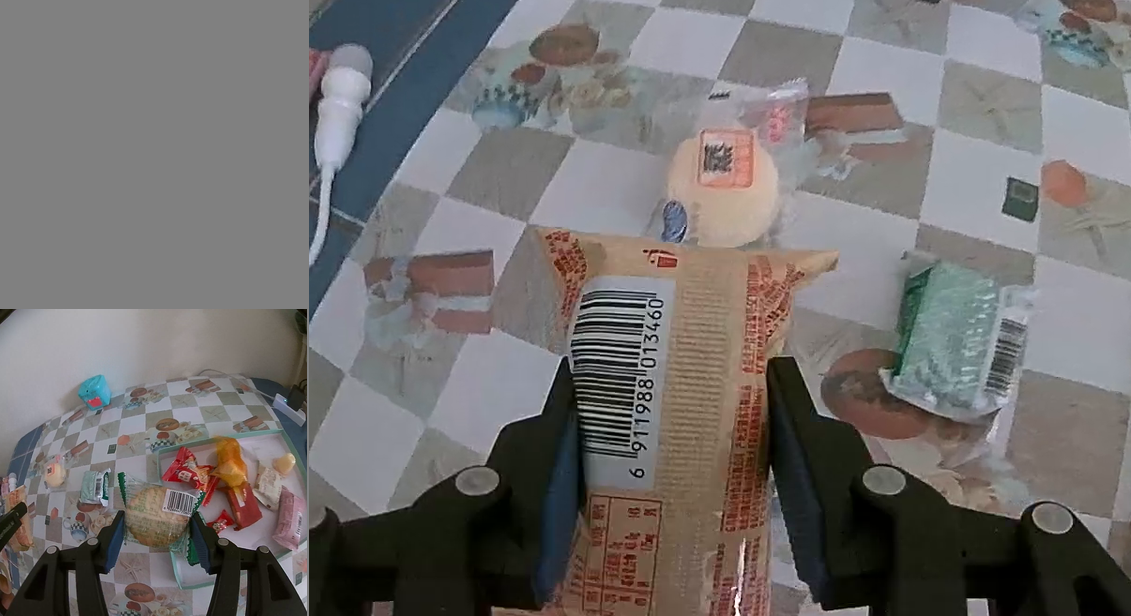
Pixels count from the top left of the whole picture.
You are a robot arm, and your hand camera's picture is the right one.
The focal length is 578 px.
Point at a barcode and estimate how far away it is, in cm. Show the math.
Position in the image: (620, 376)
Edge pixels: (610, 456), (620, 289)
Size in the image = √((620 - 610)² + (456 - 289)²) = 167 px
True size ≈ 3.1 cm
Distance from the camera = focal length · true size / size in the image = 578 · 3.1 / 167 = 10.7 cm
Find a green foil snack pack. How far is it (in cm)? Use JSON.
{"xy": [952, 346], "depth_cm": 21.6}
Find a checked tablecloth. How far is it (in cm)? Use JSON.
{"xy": [938, 107], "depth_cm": 30.7}
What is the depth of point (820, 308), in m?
0.263
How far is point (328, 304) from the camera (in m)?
0.313
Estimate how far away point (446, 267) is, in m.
0.311
